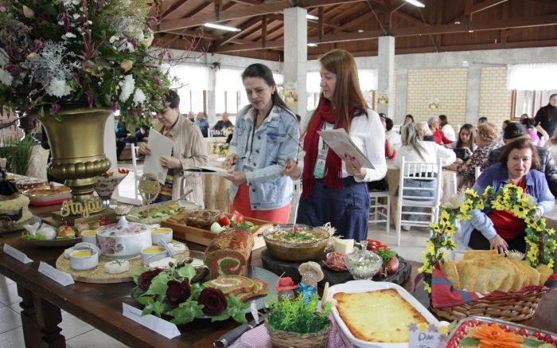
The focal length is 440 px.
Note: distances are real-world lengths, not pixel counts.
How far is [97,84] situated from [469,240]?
91.6 inches

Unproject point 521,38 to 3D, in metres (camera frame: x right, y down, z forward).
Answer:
(7.45, -4.14, 13.38)

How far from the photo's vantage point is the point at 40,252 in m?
1.68

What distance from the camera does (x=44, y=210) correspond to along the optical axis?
231 cm

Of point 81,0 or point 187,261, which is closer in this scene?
point 187,261

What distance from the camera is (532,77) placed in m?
13.1

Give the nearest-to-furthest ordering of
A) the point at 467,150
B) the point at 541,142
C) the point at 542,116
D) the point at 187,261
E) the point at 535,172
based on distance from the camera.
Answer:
the point at 187,261 → the point at 535,172 → the point at 467,150 → the point at 541,142 → the point at 542,116

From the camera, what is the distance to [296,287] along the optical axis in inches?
46.8

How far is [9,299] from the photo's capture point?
3.08 meters

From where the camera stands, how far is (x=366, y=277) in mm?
1238

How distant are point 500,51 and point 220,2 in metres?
8.91

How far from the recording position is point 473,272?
42.1 inches

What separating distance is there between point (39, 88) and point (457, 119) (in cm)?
1451

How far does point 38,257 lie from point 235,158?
1063mm

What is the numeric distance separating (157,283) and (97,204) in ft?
3.13

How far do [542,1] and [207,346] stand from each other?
14.4 metres

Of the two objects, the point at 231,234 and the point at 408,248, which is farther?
the point at 408,248

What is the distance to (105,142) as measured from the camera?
4176mm

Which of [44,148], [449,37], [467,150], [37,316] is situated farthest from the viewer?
[449,37]

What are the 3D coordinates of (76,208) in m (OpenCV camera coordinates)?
(-0.88, 0.15, 1.91)

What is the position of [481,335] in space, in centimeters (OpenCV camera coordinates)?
(38, 30, 82)

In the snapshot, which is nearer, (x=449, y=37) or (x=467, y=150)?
(x=467, y=150)

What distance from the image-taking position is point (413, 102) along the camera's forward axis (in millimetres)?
15125
